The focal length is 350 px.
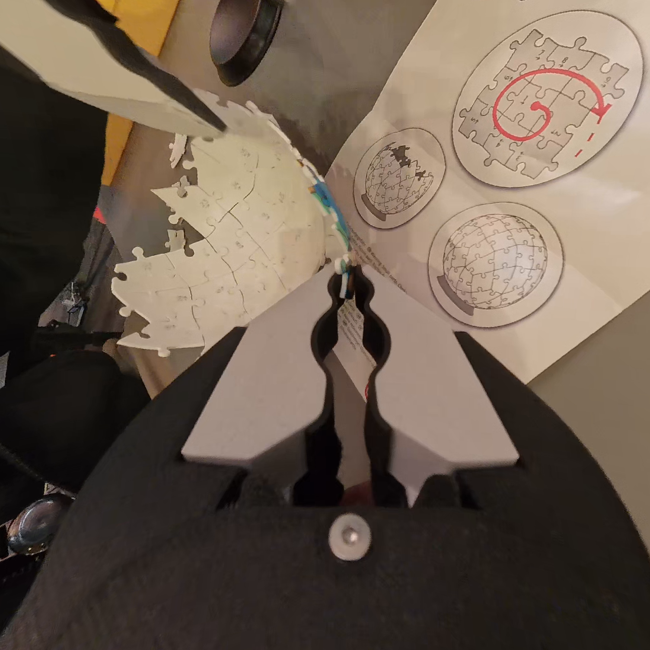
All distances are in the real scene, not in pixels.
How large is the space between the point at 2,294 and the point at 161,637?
35.4cm

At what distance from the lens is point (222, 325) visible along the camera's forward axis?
19.7 cm

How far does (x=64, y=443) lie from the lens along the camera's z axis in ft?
0.888

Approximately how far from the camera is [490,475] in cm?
6.2

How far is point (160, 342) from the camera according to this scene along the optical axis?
19.3 centimetres

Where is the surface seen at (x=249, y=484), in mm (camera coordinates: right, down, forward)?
(-12, 26, 63)

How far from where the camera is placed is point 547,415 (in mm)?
71

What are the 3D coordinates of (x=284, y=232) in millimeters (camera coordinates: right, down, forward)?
(-20, -50, 181)

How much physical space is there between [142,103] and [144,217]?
0.322m

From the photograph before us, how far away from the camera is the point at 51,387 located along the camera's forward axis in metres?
0.307

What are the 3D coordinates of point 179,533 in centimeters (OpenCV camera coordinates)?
(-2.0, 2.9, 5.4)

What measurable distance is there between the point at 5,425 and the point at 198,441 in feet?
0.924

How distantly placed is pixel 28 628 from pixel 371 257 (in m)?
0.154

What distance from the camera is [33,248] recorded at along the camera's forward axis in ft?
0.957

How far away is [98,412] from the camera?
302 mm

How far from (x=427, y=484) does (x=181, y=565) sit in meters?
0.038

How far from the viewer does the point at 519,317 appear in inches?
4.87
